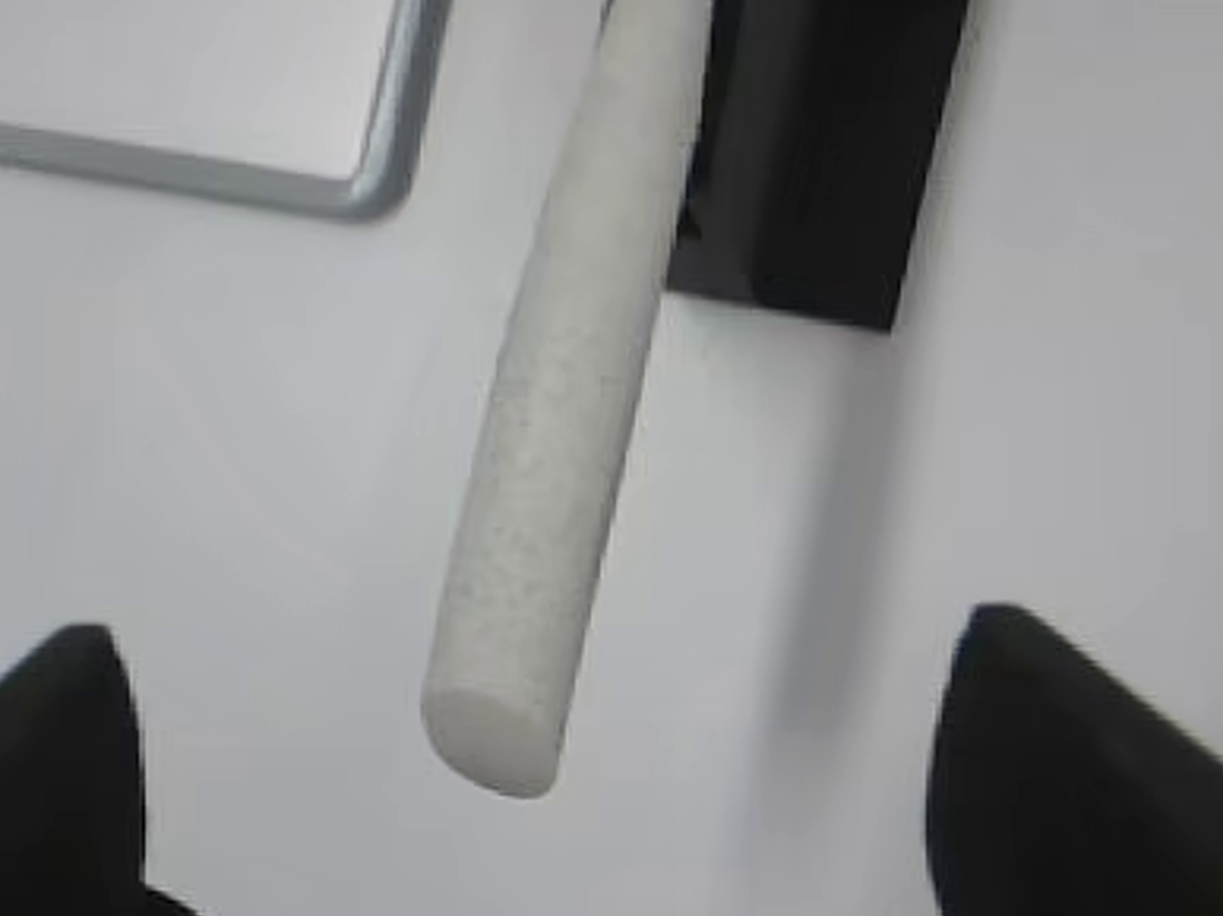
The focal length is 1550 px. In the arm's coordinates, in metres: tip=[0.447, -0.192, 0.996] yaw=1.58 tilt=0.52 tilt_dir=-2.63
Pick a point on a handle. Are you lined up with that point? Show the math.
Handle: at (573, 358)
Going straight down, the gripper lands at: (790, 554)
Gap right in the picture: about -0.015 m
Gap up in the picture: about 0.035 m
Picture right, in the arm's axes = (cos(yaw), sin(yaw)) = (cos(1.58), sin(1.58)) = (-0.009, 1.000)
Picture up, in the arm's axes = (-sin(yaw), cos(yaw)) = (-1.000, -0.009)
Move = gap right * picture right + gap up * picture up = -0.015 * (-0.009, 1.000) + 0.035 * (-1.000, -0.009) = (-0.035, -0.015) m
Goal = tip + move = (0.447, -0.192) + (-0.035, -0.015) = (0.412, -0.207) m
Length of the move = sqrt((-0.035)^2 + (-0.015)^2) = 0.038 m
Lined up (within 0.02 m)? 0.038 >= 0.02, so no
